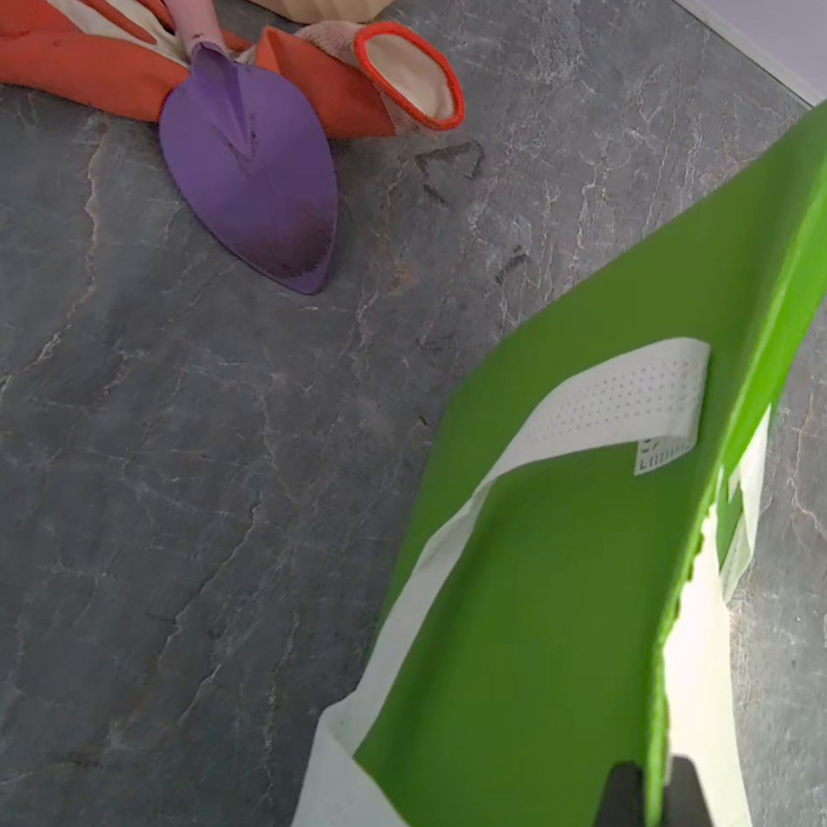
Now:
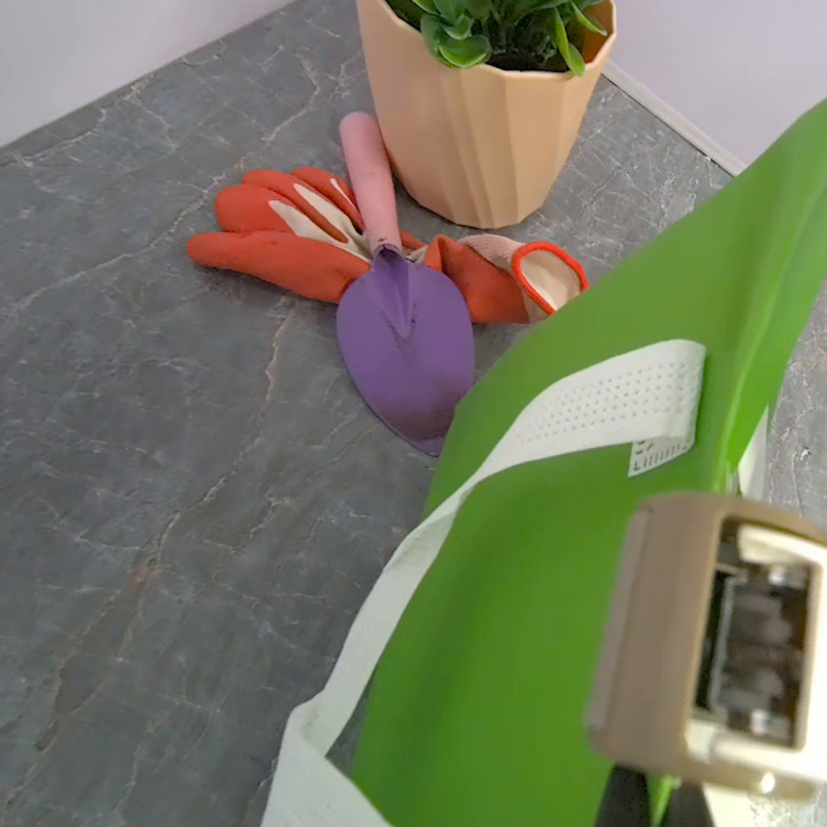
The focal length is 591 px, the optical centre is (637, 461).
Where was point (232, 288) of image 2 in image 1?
[20, 109]
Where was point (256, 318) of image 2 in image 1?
[60, 146]
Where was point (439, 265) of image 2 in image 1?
[276, 66]
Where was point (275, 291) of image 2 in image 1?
[76, 109]
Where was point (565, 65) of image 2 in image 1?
out of view
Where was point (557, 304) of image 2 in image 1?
[422, 105]
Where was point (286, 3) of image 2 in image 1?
out of view
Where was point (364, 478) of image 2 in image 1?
[229, 324]
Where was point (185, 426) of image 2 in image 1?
out of view
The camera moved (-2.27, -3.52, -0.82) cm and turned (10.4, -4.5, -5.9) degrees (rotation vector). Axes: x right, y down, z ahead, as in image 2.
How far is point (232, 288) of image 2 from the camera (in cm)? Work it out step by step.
Same point in image 1: (20, 109)
Lens distortion: small, but non-square pixels can throw off triangulation
Estimated depth ≈ 32.5 cm
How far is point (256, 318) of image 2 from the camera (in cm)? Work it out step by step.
Same point in image 1: (60, 146)
Lens distortion: small, but non-square pixels can throw off triangulation
Estimated depth ≈ 32.4 cm
